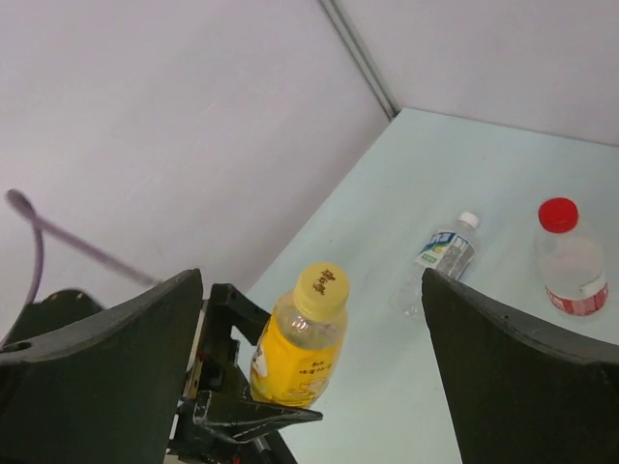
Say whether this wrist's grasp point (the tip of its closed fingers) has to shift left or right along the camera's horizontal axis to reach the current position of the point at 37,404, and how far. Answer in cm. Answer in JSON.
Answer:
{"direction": "left", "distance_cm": 4.4}

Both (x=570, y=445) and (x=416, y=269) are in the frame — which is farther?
(x=416, y=269)

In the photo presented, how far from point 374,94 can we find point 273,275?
506 millimetres

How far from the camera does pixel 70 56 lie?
59.0cm

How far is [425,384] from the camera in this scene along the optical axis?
556 mm

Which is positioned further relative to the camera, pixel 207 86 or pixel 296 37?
pixel 296 37

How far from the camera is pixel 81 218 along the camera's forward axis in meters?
0.693

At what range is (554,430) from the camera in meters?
0.068

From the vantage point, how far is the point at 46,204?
0.653 m

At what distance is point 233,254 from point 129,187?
0.280m

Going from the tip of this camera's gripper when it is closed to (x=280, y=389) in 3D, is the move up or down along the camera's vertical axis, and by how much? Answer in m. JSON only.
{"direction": "down", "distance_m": 0.101}

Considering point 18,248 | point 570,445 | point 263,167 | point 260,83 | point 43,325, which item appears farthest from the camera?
point 263,167

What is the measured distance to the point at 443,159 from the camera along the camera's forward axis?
2.522 ft

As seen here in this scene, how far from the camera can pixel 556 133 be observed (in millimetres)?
647

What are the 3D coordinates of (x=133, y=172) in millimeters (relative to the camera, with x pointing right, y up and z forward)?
(-339, 117, 709)

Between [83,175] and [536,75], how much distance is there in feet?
2.527

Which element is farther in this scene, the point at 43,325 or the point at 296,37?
the point at 296,37

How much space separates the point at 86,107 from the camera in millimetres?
629

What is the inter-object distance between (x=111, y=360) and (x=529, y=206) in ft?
2.176

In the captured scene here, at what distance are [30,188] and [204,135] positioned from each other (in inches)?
12.27

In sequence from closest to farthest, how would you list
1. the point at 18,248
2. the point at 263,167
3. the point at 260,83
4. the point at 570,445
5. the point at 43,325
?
the point at 570,445
the point at 43,325
the point at 18,248
the point at 260,83
the point at 263,167

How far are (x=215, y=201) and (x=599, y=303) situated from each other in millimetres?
685

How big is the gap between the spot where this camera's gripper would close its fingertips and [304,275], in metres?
0.066

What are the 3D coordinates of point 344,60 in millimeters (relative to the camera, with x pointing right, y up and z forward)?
(70, 394, 852)

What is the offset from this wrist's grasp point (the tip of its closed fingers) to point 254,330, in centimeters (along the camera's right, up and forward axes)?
(-5.4, -7.3, 20.6)

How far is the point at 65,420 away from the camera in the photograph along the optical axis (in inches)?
2.70

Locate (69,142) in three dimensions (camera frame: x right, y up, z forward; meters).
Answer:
(-0.415, 0.156, 0.634)
